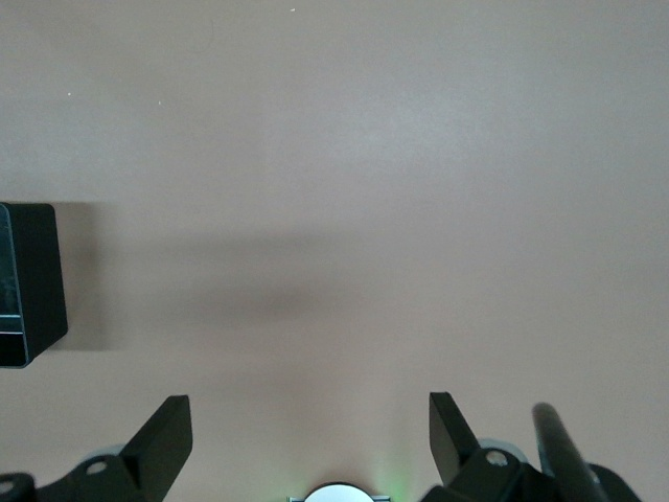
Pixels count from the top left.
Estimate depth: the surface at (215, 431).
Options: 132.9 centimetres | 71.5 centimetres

71.5 centimetres

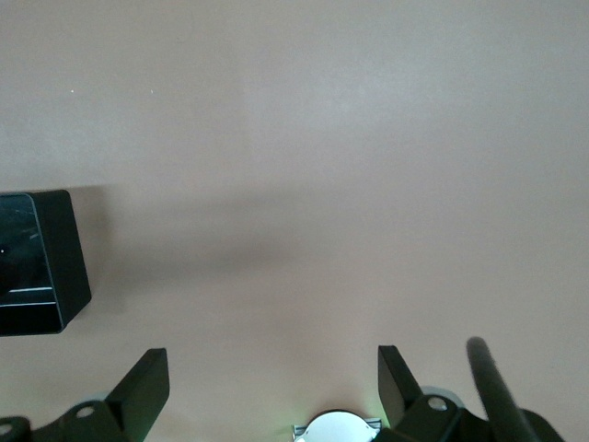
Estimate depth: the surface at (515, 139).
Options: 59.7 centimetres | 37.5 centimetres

59.7 centimetres

